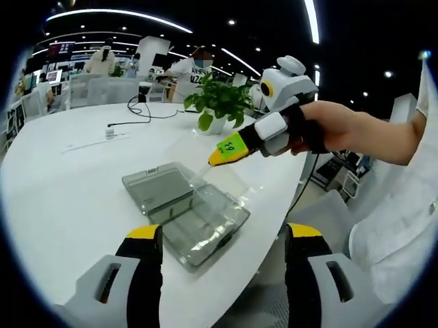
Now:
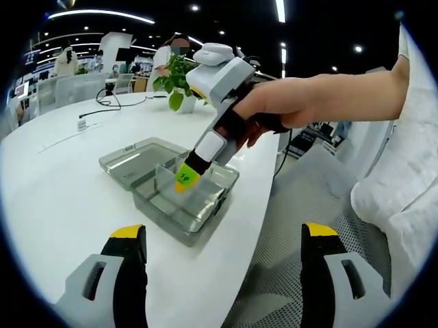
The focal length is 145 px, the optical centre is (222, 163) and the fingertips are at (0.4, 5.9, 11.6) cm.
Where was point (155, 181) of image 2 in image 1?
[171, 210]
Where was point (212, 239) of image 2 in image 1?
[213, 269]
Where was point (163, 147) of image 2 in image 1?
[185, 175]
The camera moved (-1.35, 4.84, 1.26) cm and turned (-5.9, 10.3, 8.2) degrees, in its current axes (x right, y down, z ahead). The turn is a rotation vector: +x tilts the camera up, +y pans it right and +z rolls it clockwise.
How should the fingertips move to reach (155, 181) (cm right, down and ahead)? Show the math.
In image 1: (171, 210)
Lens distortion: too large to triangulate
Depth: about 22.5 cm
Right of the camera: about -11.3 cm
Down from the camera: about 3.1 cm
Offset = (right, down, depth) - fingertips = (-11.3, 3.1, 22.5) - (0.4, 5.9, 11.6) = (-11.7, -2.8, 10.9) cm
Would the fingertips close on that exact spot? no
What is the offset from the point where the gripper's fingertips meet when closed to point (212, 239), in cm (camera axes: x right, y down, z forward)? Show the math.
In image 1: (213, 269)
Lens distortion: too large to triangulate
Depth: about 19.2 cm
Right of the camera: about -1.5 cm
Down from the camera: about 11.3 cm
Offset = (right, down, depth) - fingertips = (-1.5, 11.3, 19.2) - (0.4, 5.9, 11.6) = (-1.9, 5.4, 7.6) cm
Would the fingertips close on that exact spot? no
